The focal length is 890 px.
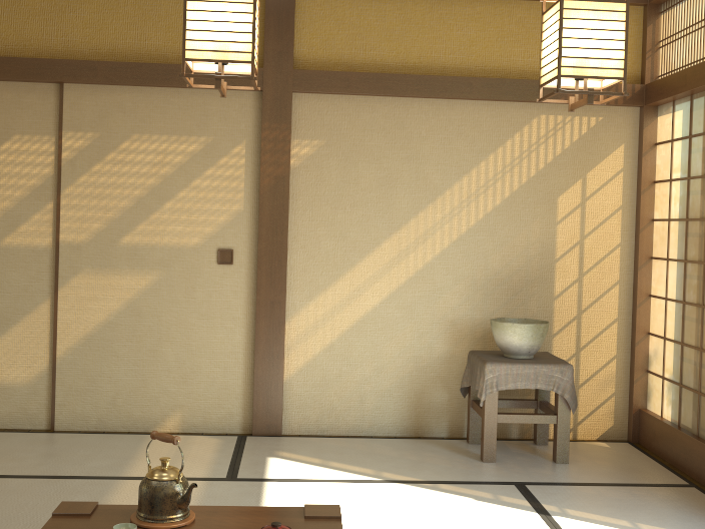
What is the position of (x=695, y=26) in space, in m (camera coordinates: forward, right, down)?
(5.27, 2.05, -1.43)

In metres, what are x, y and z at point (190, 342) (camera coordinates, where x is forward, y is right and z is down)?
(5.78, -1.05, 0.50)

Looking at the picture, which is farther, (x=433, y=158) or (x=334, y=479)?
(x=433, y=158)

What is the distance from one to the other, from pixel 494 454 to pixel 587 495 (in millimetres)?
715

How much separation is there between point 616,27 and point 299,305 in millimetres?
3414

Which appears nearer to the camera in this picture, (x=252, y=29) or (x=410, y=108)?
(x=252, y=29)

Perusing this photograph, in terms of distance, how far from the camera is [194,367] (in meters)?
5.79

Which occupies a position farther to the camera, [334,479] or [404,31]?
[404,31]

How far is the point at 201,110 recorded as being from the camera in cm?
572

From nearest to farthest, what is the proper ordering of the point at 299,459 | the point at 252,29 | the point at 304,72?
1. the point at 252,29
2. the point at 299,459
3. the point at 304,72

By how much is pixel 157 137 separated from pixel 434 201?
184 centimetres

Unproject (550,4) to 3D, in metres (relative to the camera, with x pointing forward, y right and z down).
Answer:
(5.82, 1.31, -1.72)

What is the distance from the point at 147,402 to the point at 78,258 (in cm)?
103

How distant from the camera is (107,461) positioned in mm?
5039

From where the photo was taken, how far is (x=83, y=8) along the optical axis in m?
5.64

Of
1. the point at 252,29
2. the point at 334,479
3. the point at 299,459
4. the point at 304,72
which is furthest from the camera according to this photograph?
the point at 304,72

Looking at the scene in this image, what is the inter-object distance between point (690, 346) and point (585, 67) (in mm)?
2995

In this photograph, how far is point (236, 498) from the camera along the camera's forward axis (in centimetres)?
444

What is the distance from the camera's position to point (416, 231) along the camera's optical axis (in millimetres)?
5833

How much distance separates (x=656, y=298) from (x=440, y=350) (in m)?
1.44

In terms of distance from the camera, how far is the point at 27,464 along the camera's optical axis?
194 inches

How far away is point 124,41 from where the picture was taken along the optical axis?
5663 mm

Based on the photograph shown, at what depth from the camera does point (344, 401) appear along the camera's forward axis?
5858 millimetres
